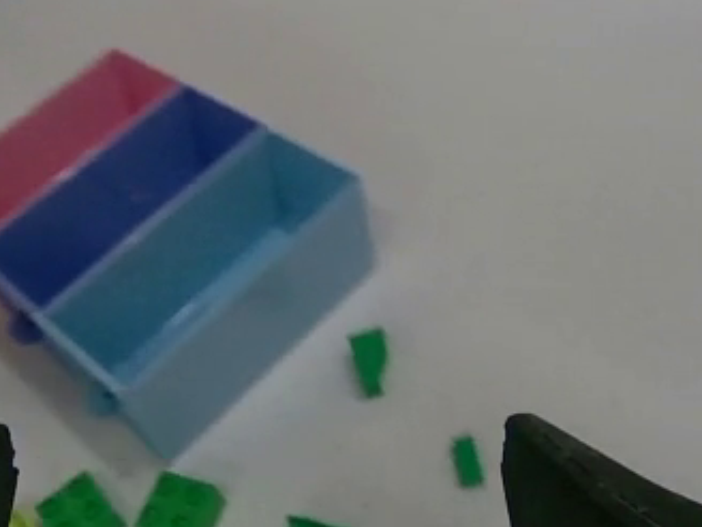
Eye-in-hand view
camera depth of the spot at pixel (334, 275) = 46.0 cm.
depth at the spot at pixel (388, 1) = 66.7 cm.
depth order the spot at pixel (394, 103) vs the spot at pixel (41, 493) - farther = The spot at pixel (394, 103).
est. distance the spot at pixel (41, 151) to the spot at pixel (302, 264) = 22.1 cm.
